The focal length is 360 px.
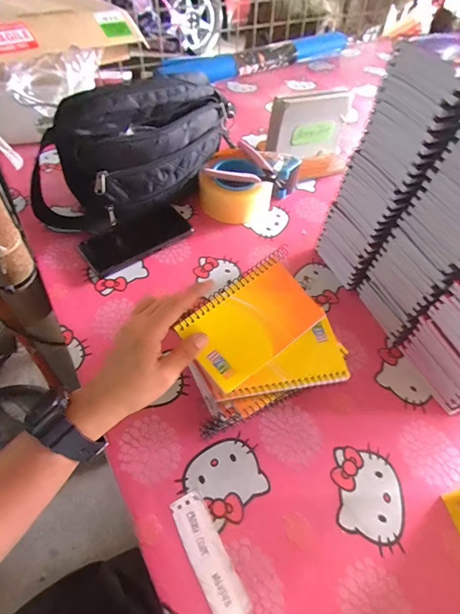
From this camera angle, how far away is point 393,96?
37.3 centimetres

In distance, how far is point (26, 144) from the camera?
2.372ft

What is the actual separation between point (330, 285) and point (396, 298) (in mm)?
99

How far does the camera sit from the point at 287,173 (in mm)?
596

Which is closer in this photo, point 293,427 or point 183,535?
point 183,535

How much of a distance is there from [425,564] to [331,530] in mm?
88

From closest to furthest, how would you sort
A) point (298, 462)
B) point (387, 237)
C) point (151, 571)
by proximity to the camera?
point (151, 571) → point (298, 462) → point (387, 237)

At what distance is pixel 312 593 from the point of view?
12.60 inches

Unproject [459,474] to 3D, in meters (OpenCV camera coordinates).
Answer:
(0.242, 0.176, 0.384)

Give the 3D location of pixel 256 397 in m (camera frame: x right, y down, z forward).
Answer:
(0.025, 0.085, 0.341)

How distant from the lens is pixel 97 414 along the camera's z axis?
30.2 cm

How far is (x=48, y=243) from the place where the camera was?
56.0 cm

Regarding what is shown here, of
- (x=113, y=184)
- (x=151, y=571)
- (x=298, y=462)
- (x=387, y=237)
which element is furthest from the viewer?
(x=113, y=184)

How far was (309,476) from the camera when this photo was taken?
0.377 m

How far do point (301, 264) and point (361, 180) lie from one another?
0.147 m

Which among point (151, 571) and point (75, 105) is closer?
point (151, 571)

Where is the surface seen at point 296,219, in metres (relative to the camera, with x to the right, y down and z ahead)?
(0.112, -0.148, 0.619)

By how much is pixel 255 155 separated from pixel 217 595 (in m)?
0.585

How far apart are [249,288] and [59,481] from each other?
0.787 ft

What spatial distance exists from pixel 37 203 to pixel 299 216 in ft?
1.344

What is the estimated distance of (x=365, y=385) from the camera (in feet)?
1.452

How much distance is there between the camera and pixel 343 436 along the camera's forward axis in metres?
0.402
